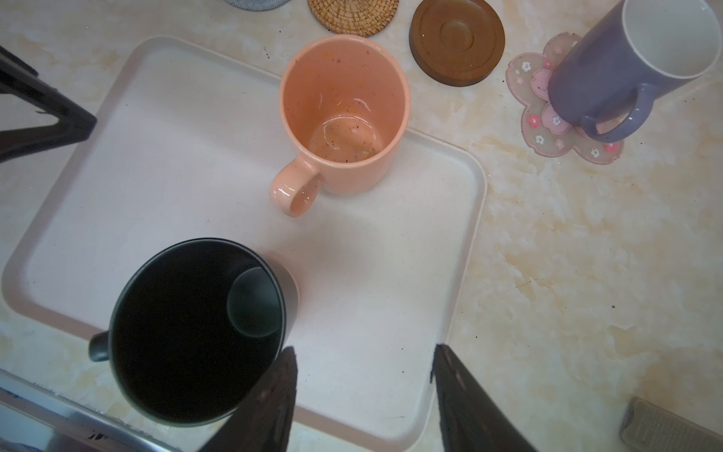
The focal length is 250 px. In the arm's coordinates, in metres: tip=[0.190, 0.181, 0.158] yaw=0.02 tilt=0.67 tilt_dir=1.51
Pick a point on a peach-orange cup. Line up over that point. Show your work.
Peach-orange cup: pixel (345, 87)
Where the gripper would land: (353, 311)
Offset right in the image: about -0.012 m
Offset up in the image: about 0.176 m
Image right, in the arm's axes = (cos(yaw), sin(yaw)) = (cos(0.02), sin(0.02)) = (1.000, 0.020)
Image up, in the arm's axes = (-sin(yaw), cos(yaw)) = (-0.020, 1.000)
Move = offset right * image right + offset up * image up = -0.012 * (1.000, 0.020) + 0.176 * (-0.020, 1.000) = (-0.016, 0.176) m
Target = tip + move = (0.190, 0.181) + (-0.016, 0.176) = (0.174, 0.357) m
Distance to move = sqrt((-0.016)^2 + 0.176^2) = 0.177 m
Lined up to begin with (within 0.02 m)? 0.177 >= 0.02, so no
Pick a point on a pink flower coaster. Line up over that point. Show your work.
Pink flower coaster: pixel (551, 135)
Where the gripper would land: (353, 311)
Offset right in the image: about 0.219 m
Offset up in the image: about 0.176 m
Image right, in the arm's axes = (cos(yaw), sin(yaw)) = (cos(0.02), sin(0.02)) = (1.000, 0.020)
Image up, in the arm's axes = (-sin(yaw), cos(yaw)) = (-0.020, 1.000)
Move = offset right * image right + offset up * image up = 0.219 * (1.000, 0.020) + 0.176 * (-0.020, 1.000) = (0.215, 0.180) m
Target = tip + move = (0.190, 0.181) + (0.215, 0.180) = (0.405, 0.361) m
Distance to move = sqrt(0.215^2 + 0.180^2) = 0.280 m
Lined up to begin with (within 0.02 m)? 0.280 >= 0.02, so no
